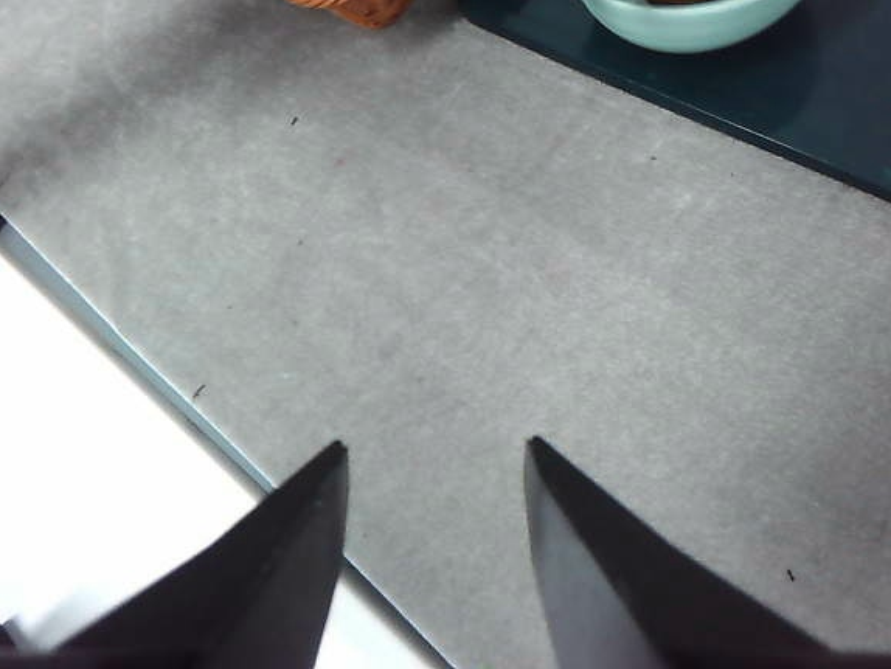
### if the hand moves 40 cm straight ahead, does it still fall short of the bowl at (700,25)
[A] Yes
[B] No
B

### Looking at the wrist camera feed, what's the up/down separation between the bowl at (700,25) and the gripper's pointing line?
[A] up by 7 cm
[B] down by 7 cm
A

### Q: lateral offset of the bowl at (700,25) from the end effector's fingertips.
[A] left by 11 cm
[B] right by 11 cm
B

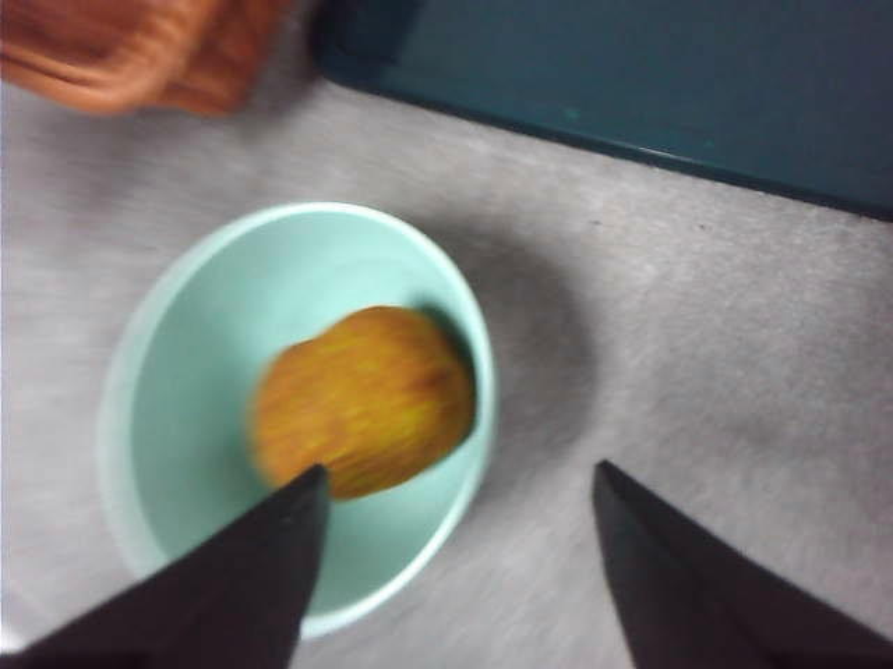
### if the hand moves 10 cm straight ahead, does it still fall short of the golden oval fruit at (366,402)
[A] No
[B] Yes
A

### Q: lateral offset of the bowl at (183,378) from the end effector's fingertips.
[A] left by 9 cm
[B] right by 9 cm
A

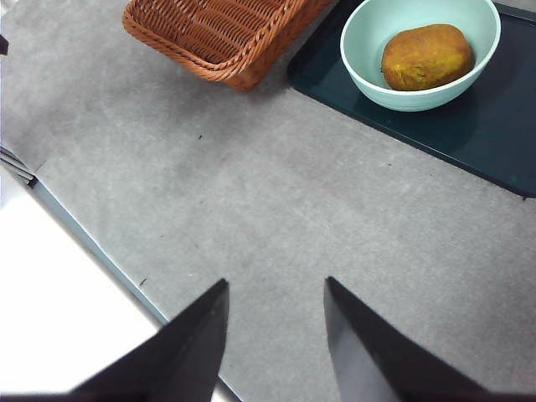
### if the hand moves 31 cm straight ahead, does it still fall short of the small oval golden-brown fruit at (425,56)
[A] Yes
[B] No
B

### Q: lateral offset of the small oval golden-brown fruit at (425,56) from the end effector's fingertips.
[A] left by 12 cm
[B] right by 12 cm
B

